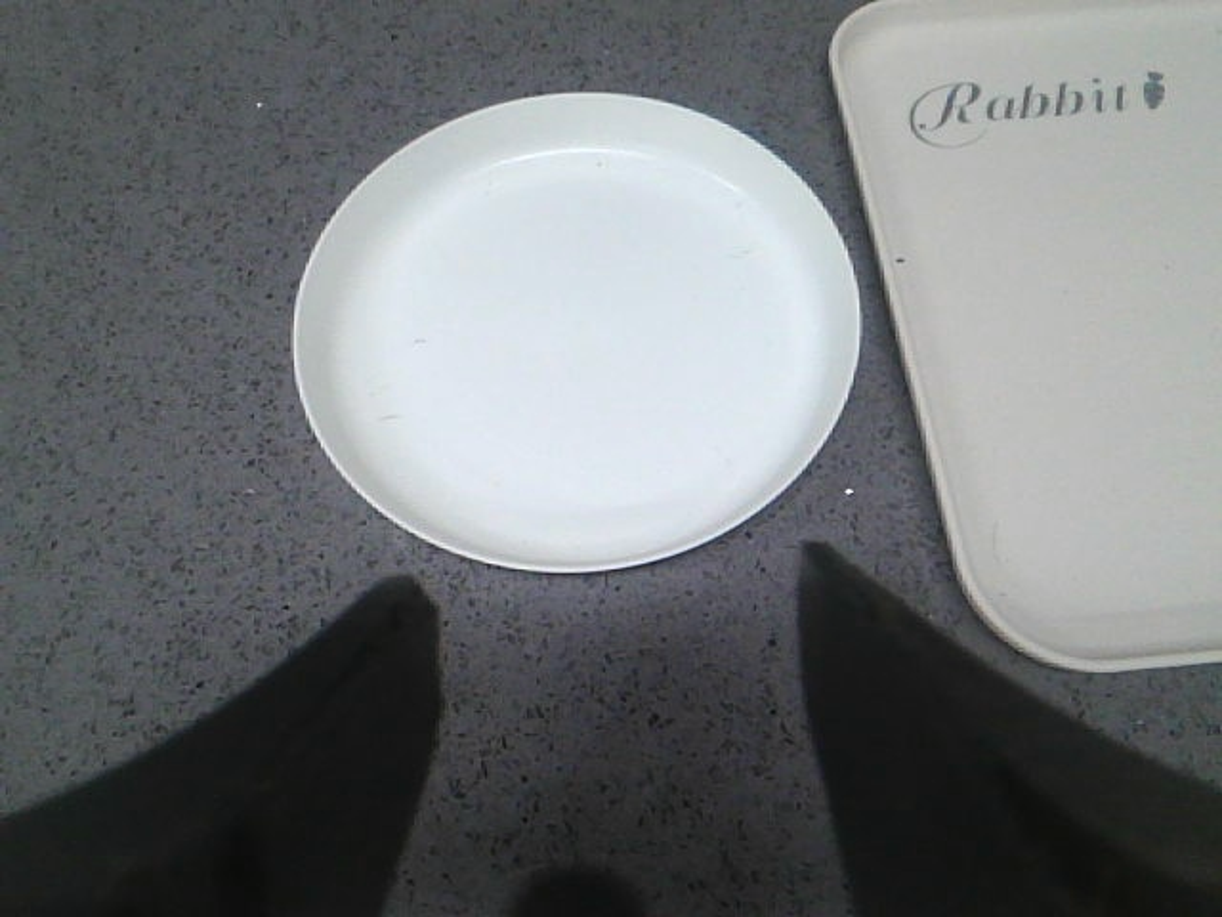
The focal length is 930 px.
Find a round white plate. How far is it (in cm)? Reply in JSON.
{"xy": [575, 323], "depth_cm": 32.8}
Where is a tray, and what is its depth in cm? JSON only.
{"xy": [1070, 344], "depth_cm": 31.5}
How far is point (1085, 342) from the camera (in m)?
0.315
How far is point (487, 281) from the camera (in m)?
0.338
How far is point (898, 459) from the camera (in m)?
0.300
